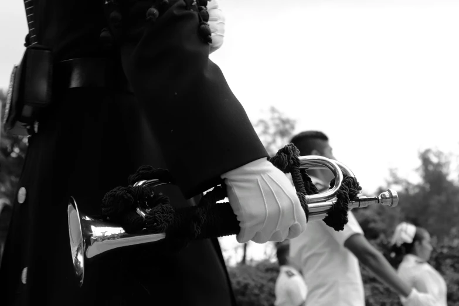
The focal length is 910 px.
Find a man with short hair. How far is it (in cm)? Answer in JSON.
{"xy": [339, 249], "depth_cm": 336.5}
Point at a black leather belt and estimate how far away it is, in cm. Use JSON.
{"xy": [91, 74], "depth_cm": 155.6}
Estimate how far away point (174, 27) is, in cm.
142.1
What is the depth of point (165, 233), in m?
1.353
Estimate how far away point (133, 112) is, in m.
1.556
